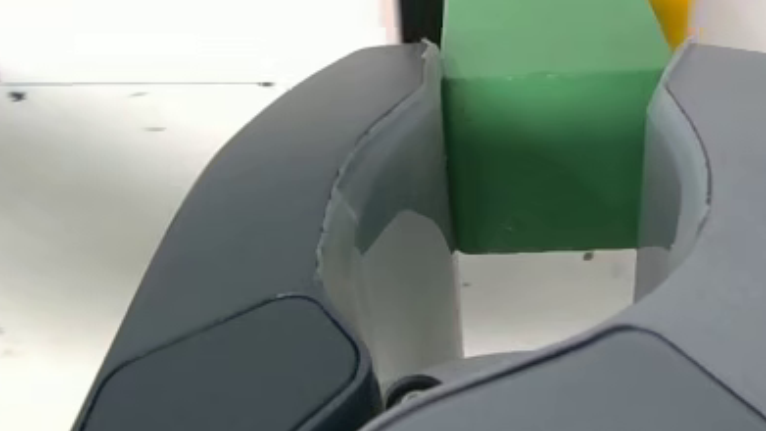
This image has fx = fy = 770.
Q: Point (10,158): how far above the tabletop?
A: about 0.0 in
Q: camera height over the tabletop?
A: about 10.1 in
